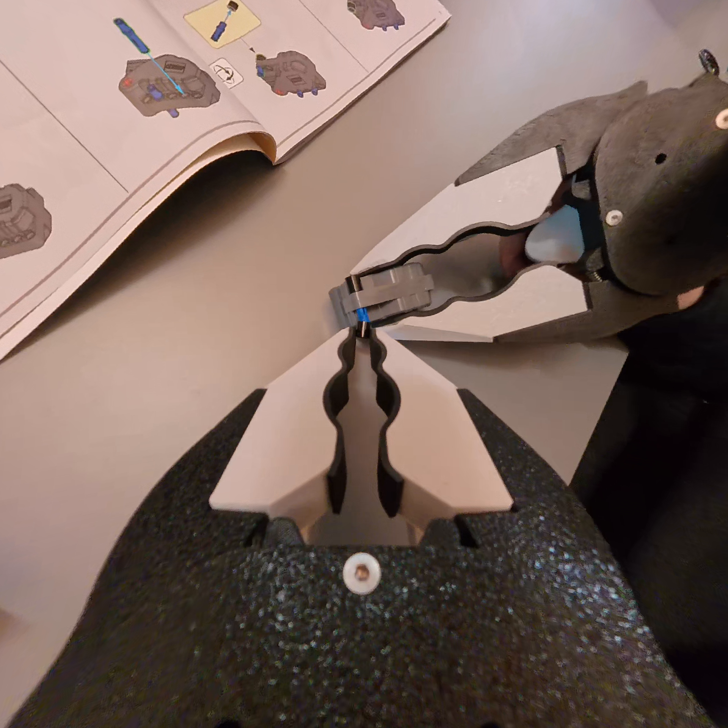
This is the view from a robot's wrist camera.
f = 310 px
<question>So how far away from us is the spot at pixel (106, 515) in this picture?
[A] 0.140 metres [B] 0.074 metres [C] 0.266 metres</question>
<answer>A</answer>
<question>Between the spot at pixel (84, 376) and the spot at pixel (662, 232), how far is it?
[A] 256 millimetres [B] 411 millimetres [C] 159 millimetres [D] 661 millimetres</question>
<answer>A</answer>
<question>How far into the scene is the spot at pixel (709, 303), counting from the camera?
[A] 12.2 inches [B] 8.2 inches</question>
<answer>B</answer>
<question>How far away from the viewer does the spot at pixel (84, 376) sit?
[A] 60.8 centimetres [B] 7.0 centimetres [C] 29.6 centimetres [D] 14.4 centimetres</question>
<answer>D</answer>
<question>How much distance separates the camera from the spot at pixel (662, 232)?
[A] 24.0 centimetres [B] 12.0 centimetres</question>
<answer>B</answer>
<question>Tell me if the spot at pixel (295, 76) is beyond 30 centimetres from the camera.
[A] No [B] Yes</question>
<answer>A</answer>
